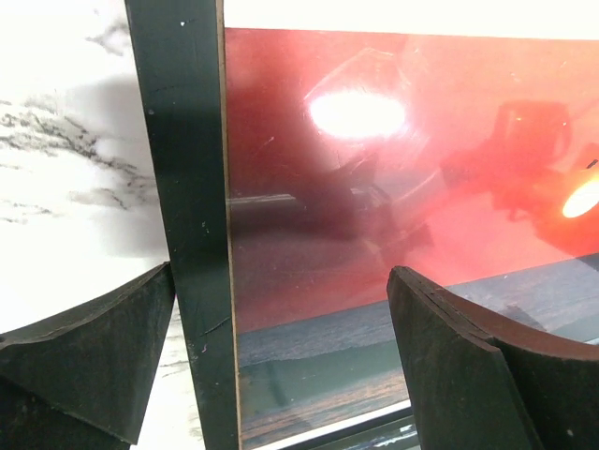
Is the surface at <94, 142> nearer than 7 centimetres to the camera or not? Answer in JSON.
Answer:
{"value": false}
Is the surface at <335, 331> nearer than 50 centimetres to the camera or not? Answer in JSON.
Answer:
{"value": true}
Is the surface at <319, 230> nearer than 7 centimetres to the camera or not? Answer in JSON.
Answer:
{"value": false}
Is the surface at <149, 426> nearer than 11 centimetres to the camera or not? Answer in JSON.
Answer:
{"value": false}
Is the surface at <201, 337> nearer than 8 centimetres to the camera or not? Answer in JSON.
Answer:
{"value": false}
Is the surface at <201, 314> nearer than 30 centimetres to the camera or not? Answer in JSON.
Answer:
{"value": true}
